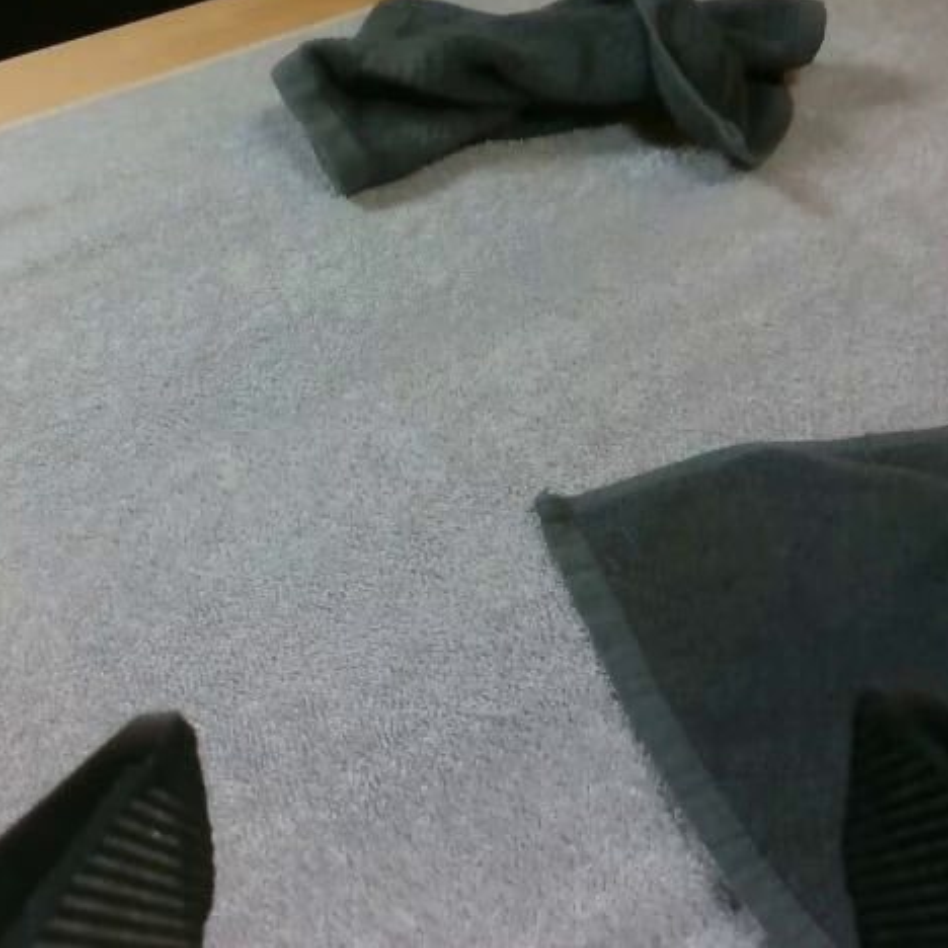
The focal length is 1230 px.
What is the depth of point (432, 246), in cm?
54.8
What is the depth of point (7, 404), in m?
0.479
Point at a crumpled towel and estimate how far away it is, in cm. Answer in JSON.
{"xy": [545, 67], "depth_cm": 57.6}
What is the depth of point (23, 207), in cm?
55.4
